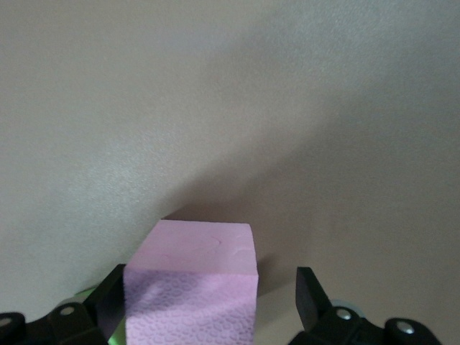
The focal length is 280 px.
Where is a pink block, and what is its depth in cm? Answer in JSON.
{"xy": [190, 278], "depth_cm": 12.3}
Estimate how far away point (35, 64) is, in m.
0.167
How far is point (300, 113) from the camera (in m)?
0.168
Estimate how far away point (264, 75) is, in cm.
16.4
